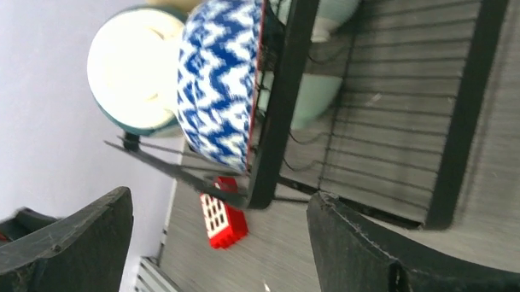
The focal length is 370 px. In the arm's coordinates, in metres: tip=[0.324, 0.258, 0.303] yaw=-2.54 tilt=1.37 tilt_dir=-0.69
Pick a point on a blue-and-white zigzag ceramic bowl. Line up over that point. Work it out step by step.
Blue-and-white zigzag ceramic bowl: at (219, 54)
Spot straight below the gripper: (497, 243)
Offset right in the picture ≈ -0.003 m
Offset up in the picture ≈ 0.071 m
Picture right, in the arm's axes = (cos(yaw), sin(yaw)) = (cos(-2.54), sin(-2.54)) = (-0.824, -0.566)
Picture up, in the arm's axes = (-sin(yaw), cos(yaw)) = (0.566, -0.824)
Move = offset right × picture right + offset up × picture up = -0.003 × (-0.824, -0.566) + 0.071 × (0.566, -0.824) = (0.043, -0.057) m
New position = tip + move = (0.324, 0.258) + (0.043, -0.057) = (0.367, 0.201) m
Length of the move = √(0.043² + (-0.057)²) = 0.071 m
Lined up before the move (within 0.02 m)? 0.071 ≥ 0.02, so no
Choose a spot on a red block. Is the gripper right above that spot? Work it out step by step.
Red block: at (224, 220)
Spot straight below the gripper: (497, 243)
Offset right in the picture ≈ -0.341 m
Offset up in the picture ≈ 0.064 m
Picture right, in the arm's axes = (cos(yaw), sin(yaw)) = (cos(-2.54), sin(-2.54)) = (-0.824, -0.566)
Picture up, in the arm's axes = (-sin(yaw), cos(yaw)) = (0.566, -0.824)
Move = offset right × picture right + offset up × picture up = -0.341 × (-0.824, -0.566) + 0.064 × (0.566, -0.824) = (0.317, 0.140) m
New position = tip + move = (0.324, 0.258) + (0.317, 0.140) = (0.641, 0.398) m
Length of the move = √(0.317² + 0.140²) = 0.347 m
Lined up (within 0.02 m)? 0.347 ≥ 0.02, so no
